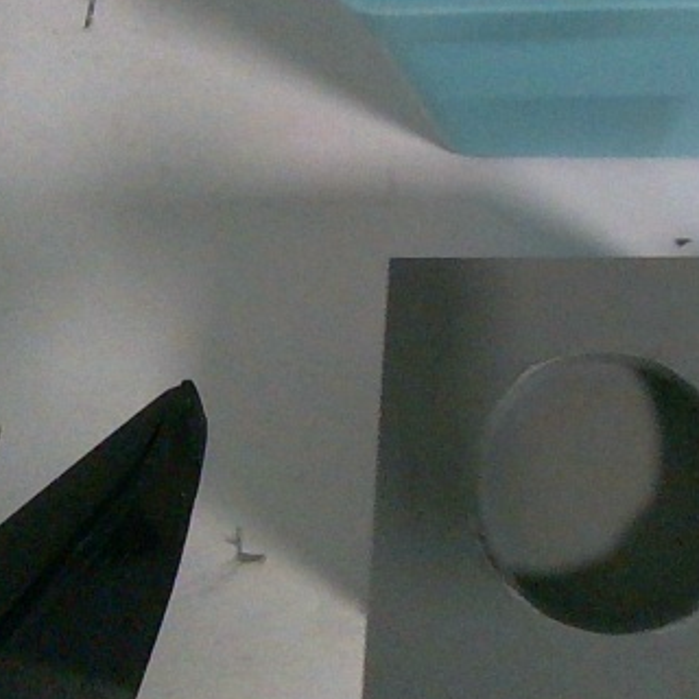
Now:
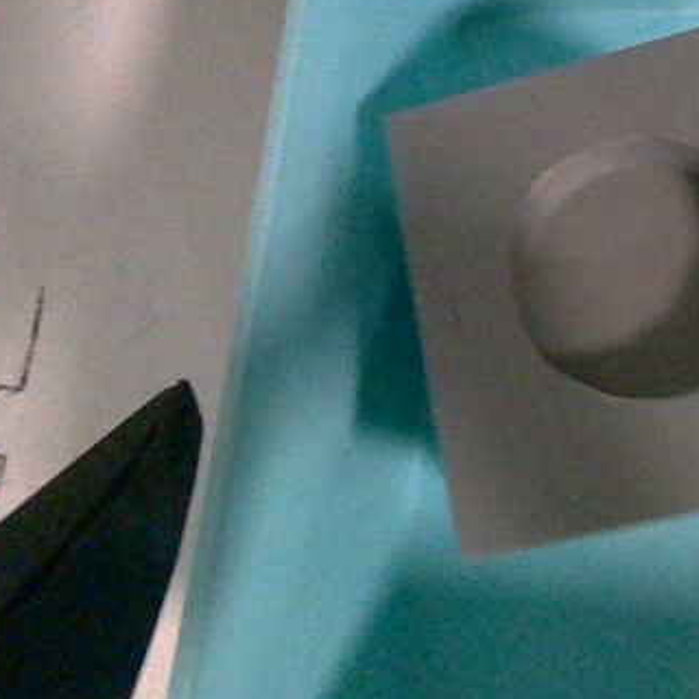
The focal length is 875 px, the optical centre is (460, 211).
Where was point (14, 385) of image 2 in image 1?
out of view
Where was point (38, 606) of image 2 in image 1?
on the gripper
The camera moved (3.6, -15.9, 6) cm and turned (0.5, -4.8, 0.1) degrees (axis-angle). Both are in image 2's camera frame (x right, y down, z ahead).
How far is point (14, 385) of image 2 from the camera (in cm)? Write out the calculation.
In image 1: out of view, so can't triangulate
Estimated depth ≈ 28.1 cm
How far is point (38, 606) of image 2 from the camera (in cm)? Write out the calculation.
In image 1: it moves with the camera, so can't triangulate
Estimated depth ≈ 6.9 cm
